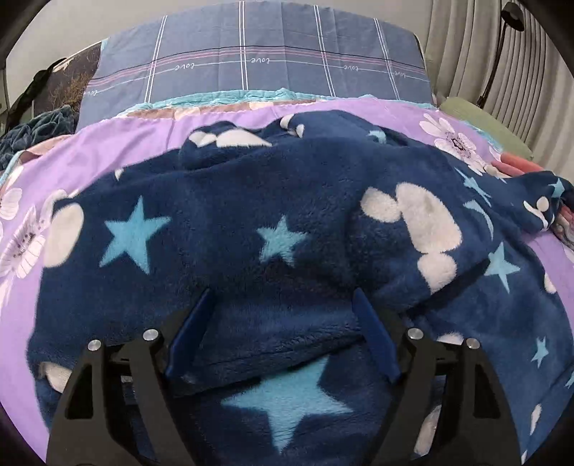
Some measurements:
What is the depth value of the purple flowered bedspread at <118, 143>?
(A) 33.1 cm
(B) 17.5 cm
A
What is the depth value of the blue plaid pillow at <258, 53>?
(A) 55.5 cm
(B) 114.7 cm
(C) 236.8 cm
A
What is the depth value of the navy fleece garment at <287, 229>?
(A) 8.2 cm
(B) 3.9 cm
(C) 12.0 cm
(D) 5.6 cm
C
What is the depth value of the surface at <319, 337>?
(A) 15.1 cm
(B) 9.5 cm
B
What is the depth value of the surface at <202, 317>?
(A) 5.4 cm
(B) 3.2 cm
(C) 9.3 cm
C
What is the depth value of the surface at <271, 109>?
(A) 16.5 cm
(B) 48.4 cm
(C) 28.2 cm
B
Would the surface at <354, 400> be more than 5 cm from the camera in this shot?
(A) No
(B) Yes
B
